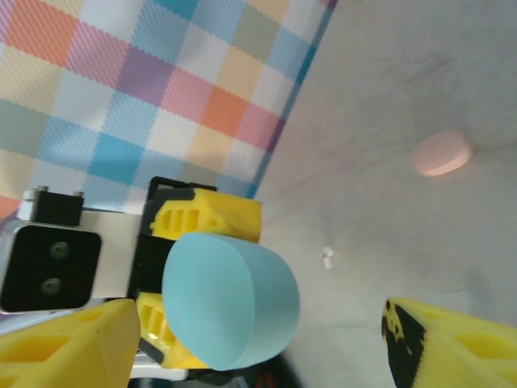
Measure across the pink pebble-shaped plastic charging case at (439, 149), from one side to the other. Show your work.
Actual size ≈ 4.2 cm
Opposite edges: (433, 136), (449, 171)
Size in pixels = sqrt((449 - 433)^2 + (171 - 136)^2) = 38 px
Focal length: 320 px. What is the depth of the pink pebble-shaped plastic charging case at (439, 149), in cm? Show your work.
Depth = focal length * actual size / size in pixels = 320 * 4.2 / 38 = 35.4 cm
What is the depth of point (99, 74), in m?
0.582
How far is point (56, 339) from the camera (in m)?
0.070
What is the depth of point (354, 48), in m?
0.560
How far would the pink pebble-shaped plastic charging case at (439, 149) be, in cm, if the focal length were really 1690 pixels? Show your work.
Depth = focal length * actual size / size in pixels = 1690 * 4.2 / 38 = 186.8 cm
